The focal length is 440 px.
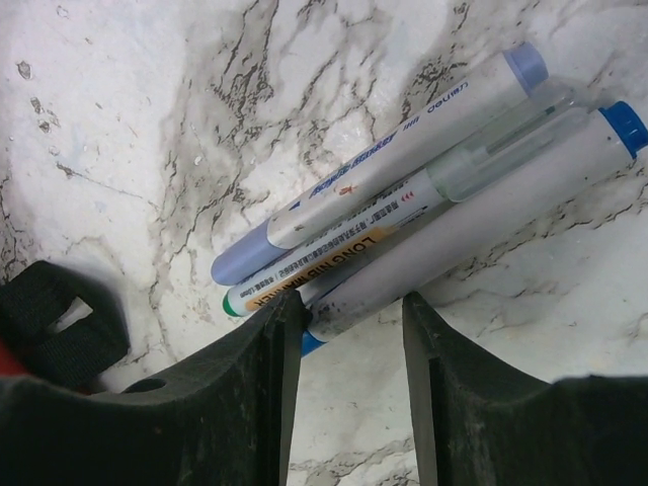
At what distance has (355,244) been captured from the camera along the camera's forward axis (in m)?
0.135

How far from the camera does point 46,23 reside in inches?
5.95

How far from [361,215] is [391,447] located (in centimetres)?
10.9

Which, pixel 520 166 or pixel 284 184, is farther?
pixel 284 184

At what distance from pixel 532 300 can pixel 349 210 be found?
0.065 meters

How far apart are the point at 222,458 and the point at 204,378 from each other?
15 millimetres

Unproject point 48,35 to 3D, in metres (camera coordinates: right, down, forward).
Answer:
(-0.090, -0.068, 0.153)

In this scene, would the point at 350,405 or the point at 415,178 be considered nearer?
the point at 415,178

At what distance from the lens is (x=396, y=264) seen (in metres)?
0.132

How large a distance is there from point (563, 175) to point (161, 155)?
128mm

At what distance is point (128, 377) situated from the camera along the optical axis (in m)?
0.220

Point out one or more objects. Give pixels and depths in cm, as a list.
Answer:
- black strap buckle [48, 324]: 20.8 cm
- blue-capped pen [503, 203]: 11.3 cm

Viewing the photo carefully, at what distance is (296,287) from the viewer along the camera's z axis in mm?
152

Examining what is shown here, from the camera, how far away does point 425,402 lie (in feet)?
0.293

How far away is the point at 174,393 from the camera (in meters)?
0.068

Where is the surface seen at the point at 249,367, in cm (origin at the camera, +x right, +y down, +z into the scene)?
(-1.4, 2.4, 8.7)

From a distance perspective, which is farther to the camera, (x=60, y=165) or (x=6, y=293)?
(x=6, y=293)

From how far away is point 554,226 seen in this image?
122 millimetres
